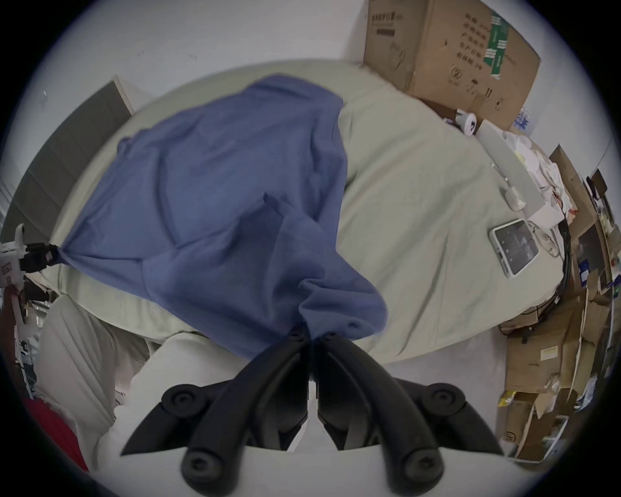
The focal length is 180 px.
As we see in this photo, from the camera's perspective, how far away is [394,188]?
7.74 inches

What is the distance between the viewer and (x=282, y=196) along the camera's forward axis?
7.12 inches

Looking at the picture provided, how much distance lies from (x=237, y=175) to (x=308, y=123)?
0.448 ft

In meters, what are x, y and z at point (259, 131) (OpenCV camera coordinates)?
(-0.072, -0.167, 0.221)

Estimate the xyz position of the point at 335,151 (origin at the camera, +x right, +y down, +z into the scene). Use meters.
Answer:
(0.031, -0.120, 0.205)

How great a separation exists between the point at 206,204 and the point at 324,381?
0.628 feet

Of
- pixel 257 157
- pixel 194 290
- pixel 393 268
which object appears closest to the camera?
pixel 194 290

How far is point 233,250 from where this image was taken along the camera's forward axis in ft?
0.507

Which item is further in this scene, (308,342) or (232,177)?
(232,177)

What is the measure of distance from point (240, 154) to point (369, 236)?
0.185 meters

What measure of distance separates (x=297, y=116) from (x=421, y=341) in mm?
326

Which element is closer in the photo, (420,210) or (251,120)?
(420,210)

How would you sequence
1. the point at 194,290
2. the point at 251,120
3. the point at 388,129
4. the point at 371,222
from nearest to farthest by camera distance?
the point at 194,290 → the point at 371,222 → the point at 251,120 → the point at 388,129

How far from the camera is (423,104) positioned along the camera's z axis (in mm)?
343

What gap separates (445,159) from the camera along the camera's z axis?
231mm

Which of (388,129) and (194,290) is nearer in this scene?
(194,290)

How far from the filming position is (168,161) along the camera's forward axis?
7.87 inches

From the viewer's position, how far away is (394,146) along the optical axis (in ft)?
0.766

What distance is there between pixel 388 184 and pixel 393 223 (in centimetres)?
5.5

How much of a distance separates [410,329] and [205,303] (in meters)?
0.175

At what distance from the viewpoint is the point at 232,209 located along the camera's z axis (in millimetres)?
175

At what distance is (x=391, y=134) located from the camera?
0.249m

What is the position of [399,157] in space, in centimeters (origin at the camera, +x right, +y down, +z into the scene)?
(12.8, -13.0, 22.2)
